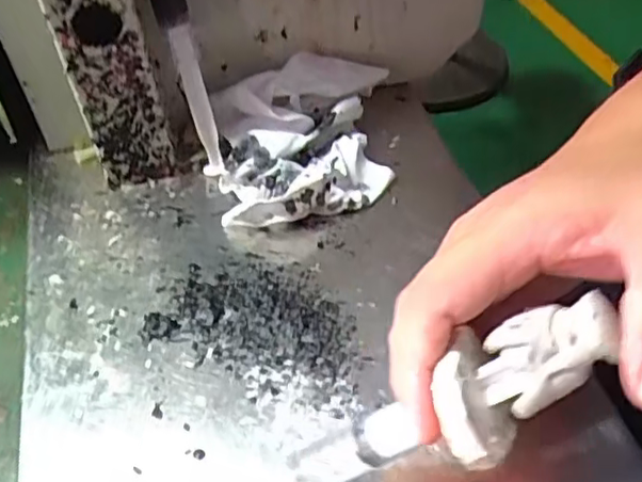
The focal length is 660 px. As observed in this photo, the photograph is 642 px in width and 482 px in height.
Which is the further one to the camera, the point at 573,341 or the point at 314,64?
the point at 314,64

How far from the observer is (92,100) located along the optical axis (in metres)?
0.321

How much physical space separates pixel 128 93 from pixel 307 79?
0.322 ft

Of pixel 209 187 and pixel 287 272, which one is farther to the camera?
pixel 209 187

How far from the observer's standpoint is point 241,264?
32.3cm

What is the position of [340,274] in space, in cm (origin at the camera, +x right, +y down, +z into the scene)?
(0.9, 1.6, 31.6)

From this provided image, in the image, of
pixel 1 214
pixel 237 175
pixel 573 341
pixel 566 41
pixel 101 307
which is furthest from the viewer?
pixel 566 41

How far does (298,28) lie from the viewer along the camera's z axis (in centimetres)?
36.1

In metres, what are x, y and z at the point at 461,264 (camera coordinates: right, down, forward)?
(0.044, 0.007, 0.205)

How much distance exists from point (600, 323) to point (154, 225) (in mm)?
231

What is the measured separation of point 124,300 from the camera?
313 mm

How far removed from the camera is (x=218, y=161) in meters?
0.362

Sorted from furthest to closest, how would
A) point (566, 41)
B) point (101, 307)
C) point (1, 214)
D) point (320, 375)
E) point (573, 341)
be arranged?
point (566, 41) → point (1, 214) → point (101, 307) → point (320, 375) → point (573, 341)

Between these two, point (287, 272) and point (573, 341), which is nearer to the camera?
point (573, 341)

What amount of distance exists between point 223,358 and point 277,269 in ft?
0.177

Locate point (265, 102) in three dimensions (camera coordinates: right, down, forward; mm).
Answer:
(-30, -75, 357)

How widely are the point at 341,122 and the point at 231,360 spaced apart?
0.503 ft

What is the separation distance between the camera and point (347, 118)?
373 millimetres

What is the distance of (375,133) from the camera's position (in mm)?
381

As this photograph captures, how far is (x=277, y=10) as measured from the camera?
0.353m

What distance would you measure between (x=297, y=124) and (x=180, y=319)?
0.421ft

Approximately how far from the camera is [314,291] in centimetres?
31.0

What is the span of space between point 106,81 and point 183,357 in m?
0.137
